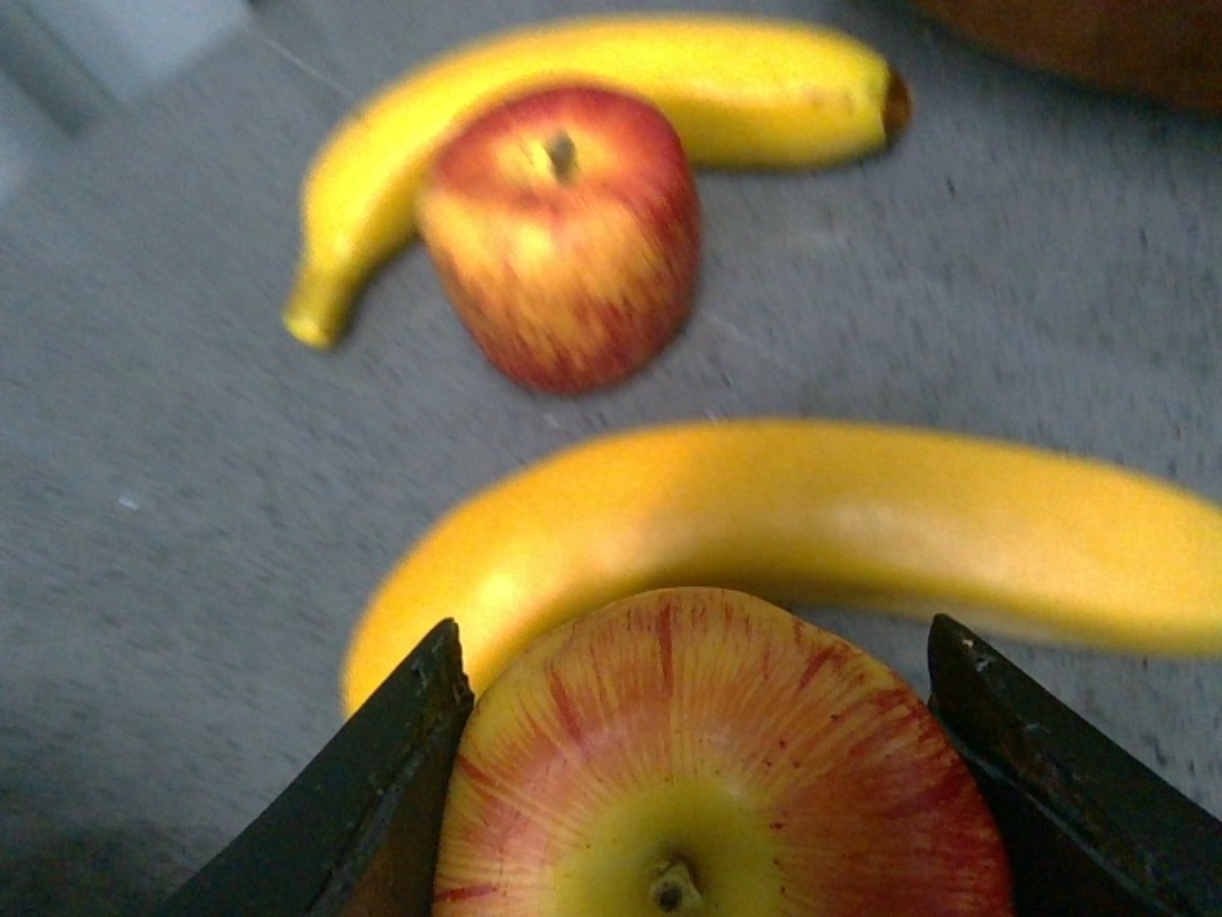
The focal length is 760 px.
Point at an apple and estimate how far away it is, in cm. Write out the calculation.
Position in the image: (716, 767)
Endpoints: (459, 752), (955, 752)
Apparent size = 955 - 459 = 496 px
Real size ~ 5.2 cm
Distance from the camera = focal length * real size / apparent size = 760 * 5.2 / 496 = 8.0 cm
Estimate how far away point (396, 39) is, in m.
0.327
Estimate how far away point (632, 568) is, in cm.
15.2
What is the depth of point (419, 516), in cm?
20.6
